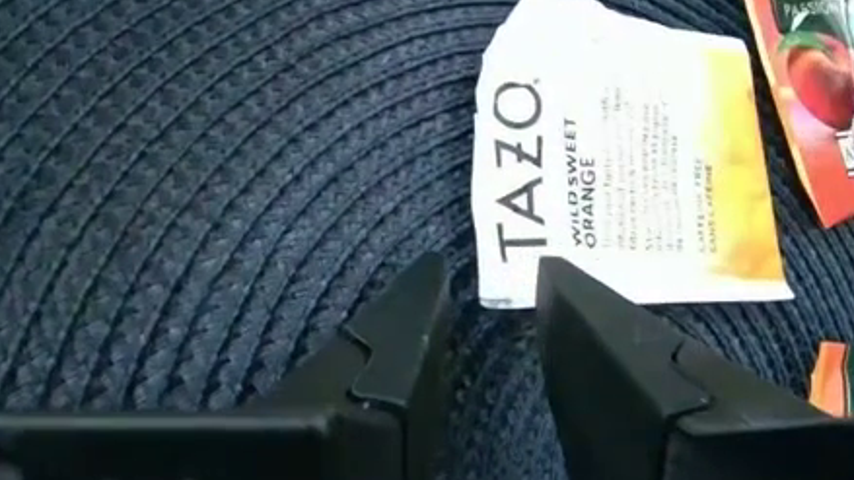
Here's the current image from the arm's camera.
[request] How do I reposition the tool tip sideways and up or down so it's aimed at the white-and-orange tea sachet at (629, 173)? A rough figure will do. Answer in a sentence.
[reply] Pointing the fingers straight at the white-and-orange tea sachet at (629, 173) calls for a shift of 3 centimeters right and 1 centimeter up.
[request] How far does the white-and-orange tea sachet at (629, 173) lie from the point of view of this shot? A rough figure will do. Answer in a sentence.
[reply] The distance from the camera to the white-and-orange tea sachet at (629, 173) is 13 centimeters.
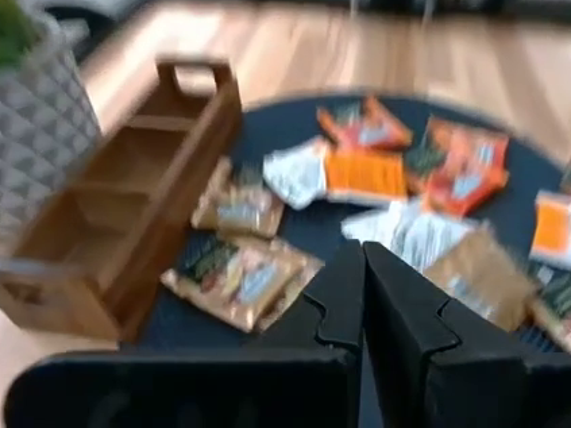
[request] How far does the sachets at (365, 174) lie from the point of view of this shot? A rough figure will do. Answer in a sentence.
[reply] The distance from the camera to the sachets at (365, 174) is 36 centimeters.
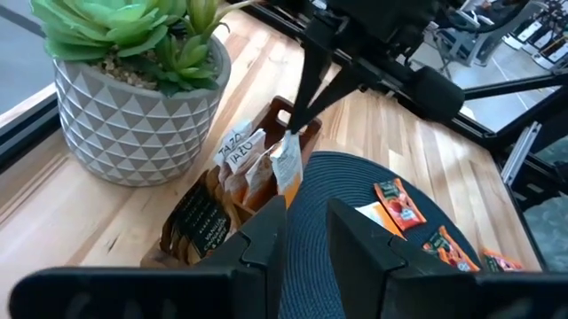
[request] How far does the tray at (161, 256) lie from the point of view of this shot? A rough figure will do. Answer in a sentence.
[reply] The distance from the camera to the tray at (161, 256) is 19 centimeters.
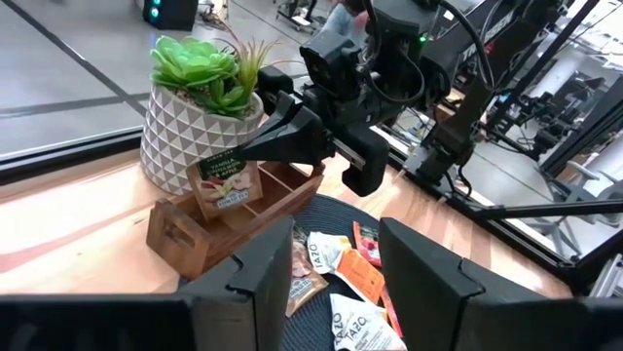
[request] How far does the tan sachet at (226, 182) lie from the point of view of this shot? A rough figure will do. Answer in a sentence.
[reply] The distance from the camera to the tan sachet at (226, 182) is 32 centimeters.
